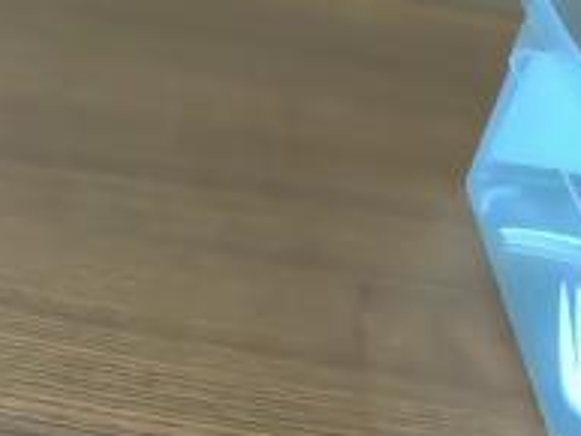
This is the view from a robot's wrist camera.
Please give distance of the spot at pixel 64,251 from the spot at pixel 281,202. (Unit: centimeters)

I get 10.3 cm.

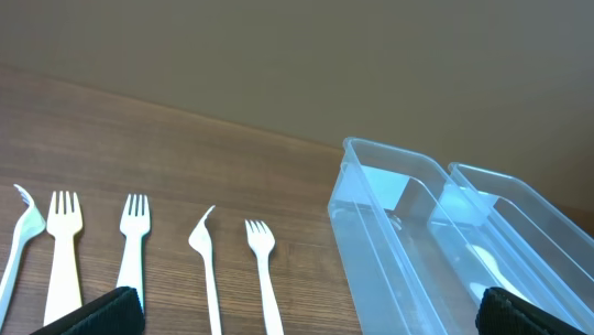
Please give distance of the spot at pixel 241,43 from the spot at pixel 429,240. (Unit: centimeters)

I get 40.2 cm.

